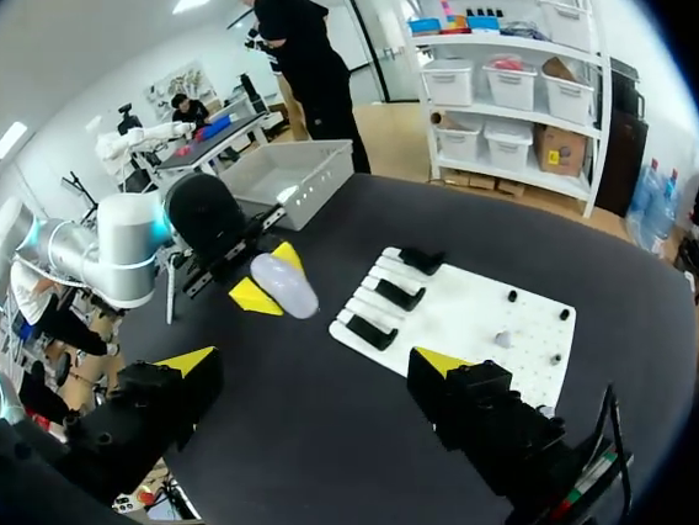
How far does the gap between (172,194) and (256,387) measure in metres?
0.256

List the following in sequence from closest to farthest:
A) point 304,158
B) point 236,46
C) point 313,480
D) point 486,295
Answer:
point 313,480 < point 486,295 < point 304,158 < point 236,46

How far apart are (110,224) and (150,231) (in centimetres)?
6.1

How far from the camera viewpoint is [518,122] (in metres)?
1.254

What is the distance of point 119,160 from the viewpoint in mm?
1175

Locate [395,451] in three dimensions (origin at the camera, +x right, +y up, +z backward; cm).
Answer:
(5.3, -19.3, -21.3)

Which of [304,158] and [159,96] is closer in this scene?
[304,158]

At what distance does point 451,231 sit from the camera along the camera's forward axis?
0.390 meters

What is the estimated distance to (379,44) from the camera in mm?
2577

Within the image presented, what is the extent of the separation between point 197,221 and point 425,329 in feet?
0.897

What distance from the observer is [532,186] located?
1424mm

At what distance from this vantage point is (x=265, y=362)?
32.2cm

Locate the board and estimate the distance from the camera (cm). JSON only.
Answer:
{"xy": [468, 322], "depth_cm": 28.2}

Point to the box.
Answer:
[295, 176]

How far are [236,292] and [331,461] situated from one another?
20.6 centimetres

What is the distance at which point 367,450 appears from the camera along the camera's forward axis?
0.726 feet

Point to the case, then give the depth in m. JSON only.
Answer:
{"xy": [283, 285], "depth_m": 0.169}

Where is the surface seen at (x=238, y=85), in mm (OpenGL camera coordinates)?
(-1961, 3283, -3664)

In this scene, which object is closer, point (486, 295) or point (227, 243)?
point (227, 243)

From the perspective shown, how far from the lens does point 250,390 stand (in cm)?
29.8
